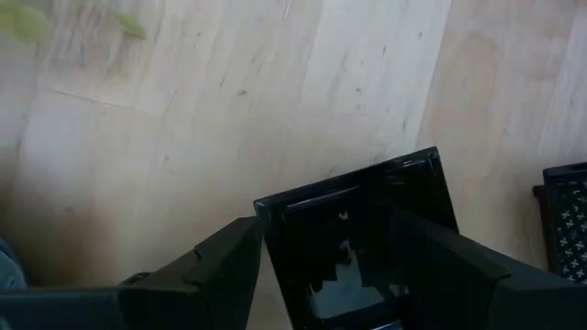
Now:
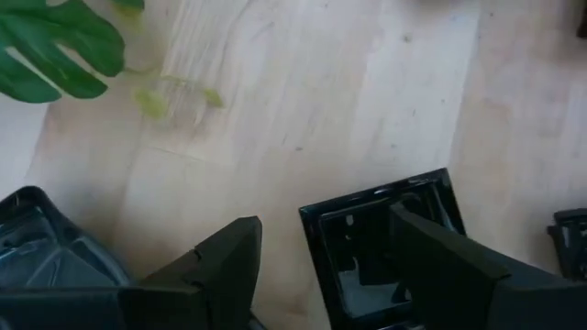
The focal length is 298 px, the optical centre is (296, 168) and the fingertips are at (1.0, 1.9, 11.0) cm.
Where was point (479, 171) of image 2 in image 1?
[460, 121]
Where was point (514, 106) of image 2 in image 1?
[504, 40]
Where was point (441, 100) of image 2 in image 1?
[418, 33]
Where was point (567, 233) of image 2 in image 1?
[555, 192]
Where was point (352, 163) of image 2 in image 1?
[308, 111]
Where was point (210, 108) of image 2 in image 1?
[127, 40]
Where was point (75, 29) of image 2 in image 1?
out of view
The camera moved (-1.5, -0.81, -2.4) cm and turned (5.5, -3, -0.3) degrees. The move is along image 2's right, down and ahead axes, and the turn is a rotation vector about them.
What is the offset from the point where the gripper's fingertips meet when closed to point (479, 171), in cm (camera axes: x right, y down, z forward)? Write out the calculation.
In image 1: (460, 121)
Lens distortion: small, but there's too little parallax to triangulate reliably
Estimated depth ≈ 13.0 cm
Right of the camera = (x − centre x) × depth / focal length = (479 − 296) × 13.0 / 298 = 8.0 cm
Down from the camera = (y − centre y) × depth / focal length = (171 − 168) × 13.0 / 298 = 0.1 cm
Offset = (right, down, depth) − fingertips = (8.0, 0.1, 13.0) − (1.0, 1.9, 11.0) = (7.0, -1.8, 2.0) cm
Between the fingers? no
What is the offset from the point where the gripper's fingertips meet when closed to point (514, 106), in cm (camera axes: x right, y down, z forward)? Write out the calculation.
In image 1: (504, 40)
Lens distortion: small
Corrected for the turn = (504, 40) rotated by (-5.5, 3, 0.3) degrees = (521, 70)
Parallax in y = 70 − 106 = -36 px
Pixels from centre = 70 − 168 = -98 px
Depth = (focal length × move down − pixels from centre × move ahead) / parallax = (298 × (-0.81) − (-98) × (-2.4)) / (-36) = (-241.38 − 235.2) / (-36) = -476.58 / (-36) = 13.2 cm
Right of the camera ≈ 9.8 cm
Down from the camera ≈ -2.8 cm
Offset = (right, down, depth) − fingertips = (9.8, -2.8, 13.2) − (1.0, 1.9, 11.0) = (8.8, -4.7, 2.2) cm
Between the fingers? no
